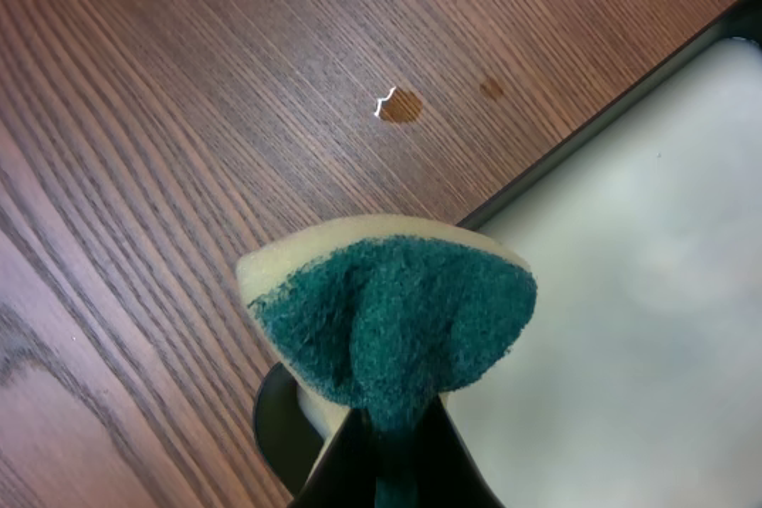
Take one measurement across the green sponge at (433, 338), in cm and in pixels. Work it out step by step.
Real size ≈ 4.3 cm
Edge pixels: (335, 401), (531, 277)
Size in the image = √((531 - 335)² + (401 - 277)²) = 232 px
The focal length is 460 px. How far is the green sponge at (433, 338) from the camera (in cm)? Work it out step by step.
Distance = focal length · real size / size in the image = 460 · 4.3 / 232 = 8.5 cm
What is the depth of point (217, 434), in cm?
19.8
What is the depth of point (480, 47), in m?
0.206
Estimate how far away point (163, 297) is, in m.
0.200
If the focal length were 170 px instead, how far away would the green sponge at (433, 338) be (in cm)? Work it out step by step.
Distance = focal length · real size / size in the image = 170 · 4.3 / 232 = 3.2 cm
